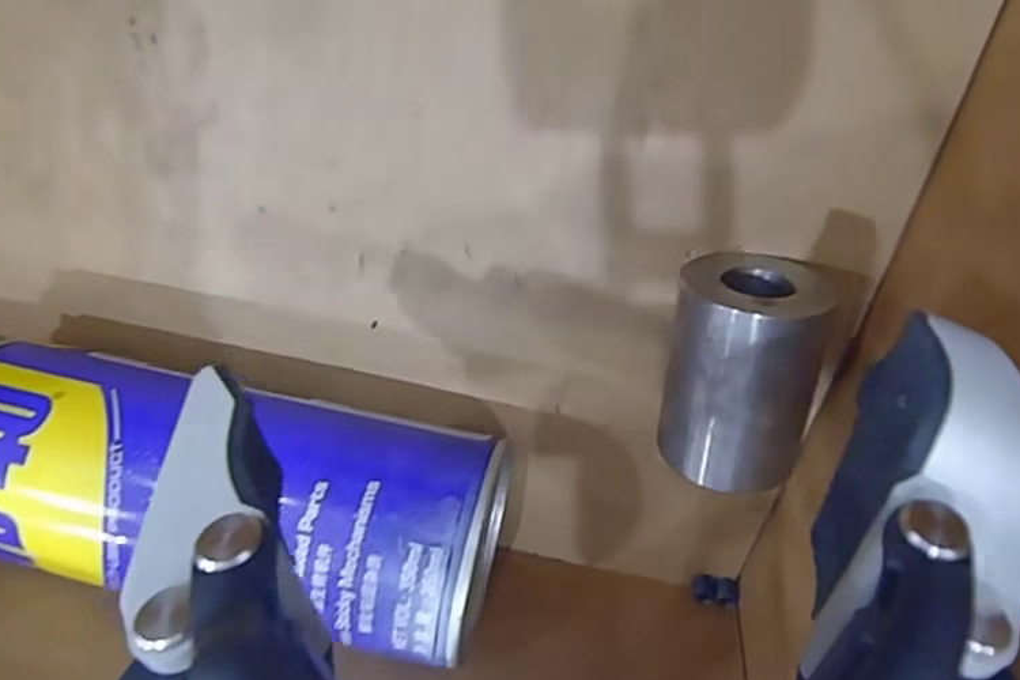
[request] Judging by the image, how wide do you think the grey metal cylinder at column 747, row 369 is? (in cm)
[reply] 3.6 centimetres
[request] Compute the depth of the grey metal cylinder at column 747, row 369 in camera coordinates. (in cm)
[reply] 15.1 centimetres
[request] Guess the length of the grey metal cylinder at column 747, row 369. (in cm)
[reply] 6.1 centimetres
